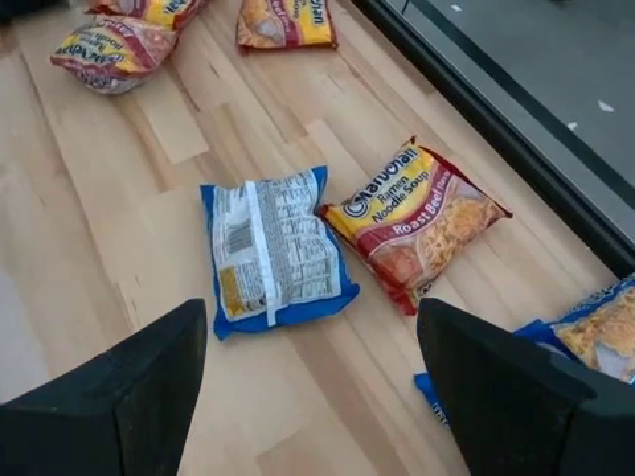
Question: Say which of the face-down blue packet at (274, 251) and the dark red roast beef packet at (420, 217) is closer to the gripper's fingertips.
Answer: the face-down blue packet

